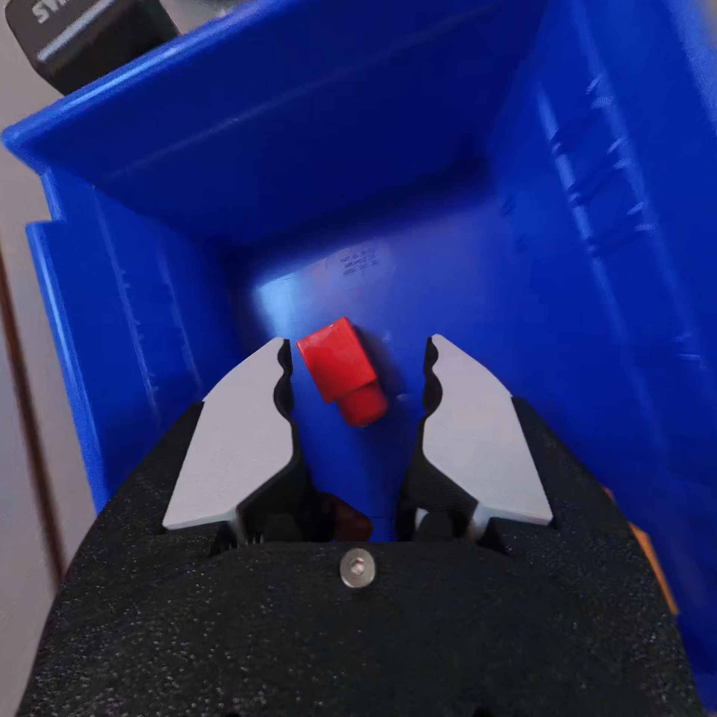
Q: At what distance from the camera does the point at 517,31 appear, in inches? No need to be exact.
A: Close to 5 inches.
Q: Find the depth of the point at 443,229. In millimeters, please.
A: The depth is 184 millimeters.
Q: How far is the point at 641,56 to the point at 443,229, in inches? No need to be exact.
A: Around 4 inches, point to point.
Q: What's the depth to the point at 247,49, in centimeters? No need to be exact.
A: It's about 10 centimeters away.
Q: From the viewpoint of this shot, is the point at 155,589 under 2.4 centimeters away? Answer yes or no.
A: no
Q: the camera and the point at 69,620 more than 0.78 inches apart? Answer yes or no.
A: yes
